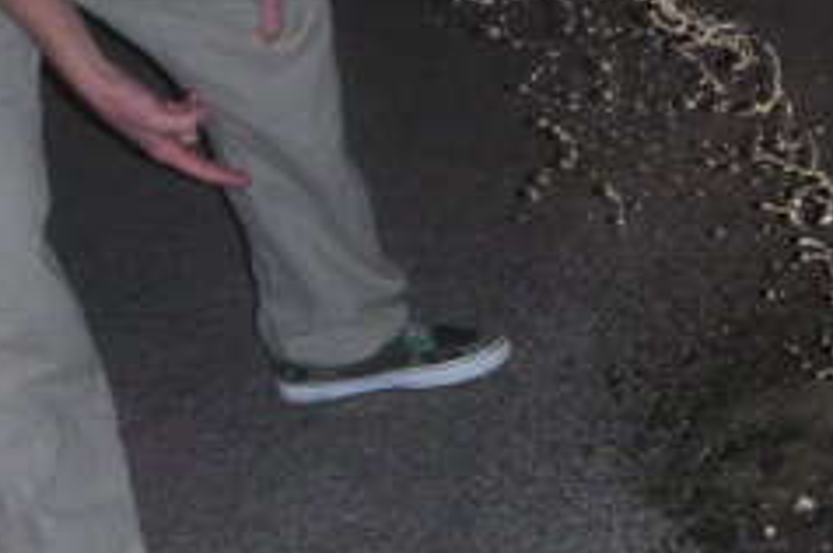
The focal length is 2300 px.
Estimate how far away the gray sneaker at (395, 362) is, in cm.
282.8
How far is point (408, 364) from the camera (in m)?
2.778
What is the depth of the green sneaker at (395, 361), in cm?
282.8
